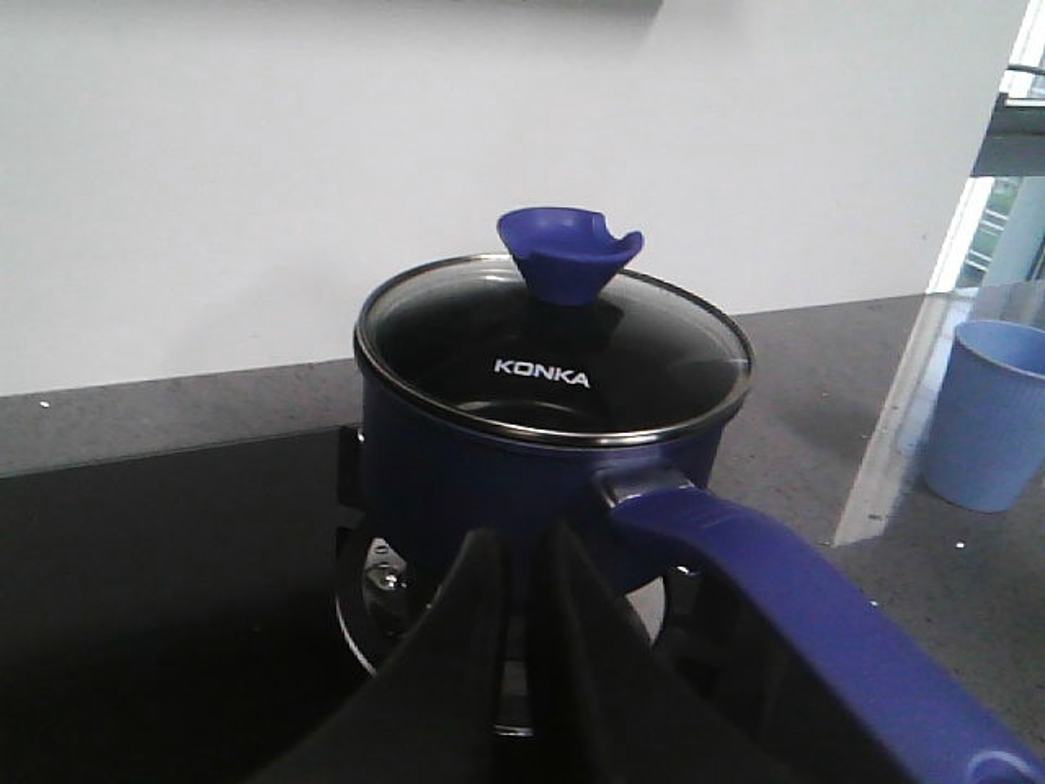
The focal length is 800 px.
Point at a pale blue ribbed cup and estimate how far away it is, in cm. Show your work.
Pixel: (985, 448)
Edge pixels: (970, 508), (1018, 323)
Size in the image = sqrt((1018 - 970)^2 + (508 - 323)^2) = 191 px
Real size ≈ 12.3 cm
Distance = focal length * real size / size in the image = 800 * 12.3 / 191 = 51.5 cm
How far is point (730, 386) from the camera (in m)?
0.31
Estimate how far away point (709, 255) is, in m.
0.70
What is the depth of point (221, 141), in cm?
49.7
